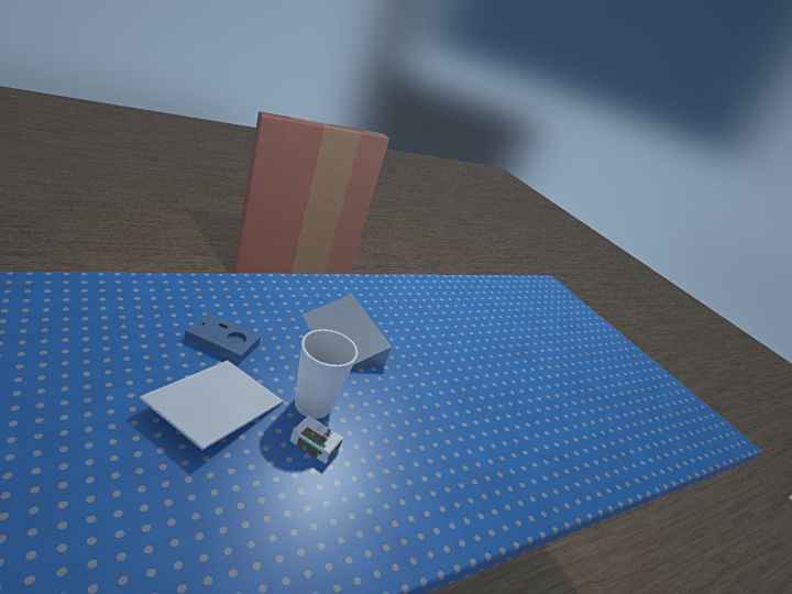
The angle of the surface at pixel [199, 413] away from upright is 82 deg.
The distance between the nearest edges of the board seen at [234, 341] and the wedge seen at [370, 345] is 0.102 m.
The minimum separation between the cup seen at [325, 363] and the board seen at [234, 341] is 0.103 m.
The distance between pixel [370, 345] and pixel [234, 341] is 0.222 m.
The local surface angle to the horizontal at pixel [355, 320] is 24 deg.
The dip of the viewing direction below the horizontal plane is 30 deg.
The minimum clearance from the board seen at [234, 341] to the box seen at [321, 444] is 0.152 m.
